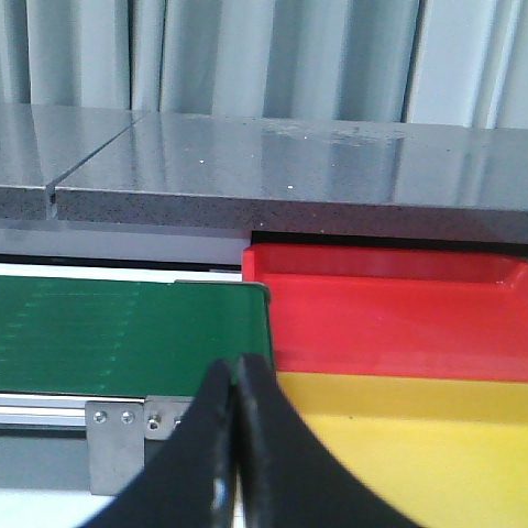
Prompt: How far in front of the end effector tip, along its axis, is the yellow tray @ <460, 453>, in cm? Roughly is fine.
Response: 20cm or so.

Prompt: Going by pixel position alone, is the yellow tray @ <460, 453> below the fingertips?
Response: Yes.

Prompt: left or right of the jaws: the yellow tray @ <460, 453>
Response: Right.

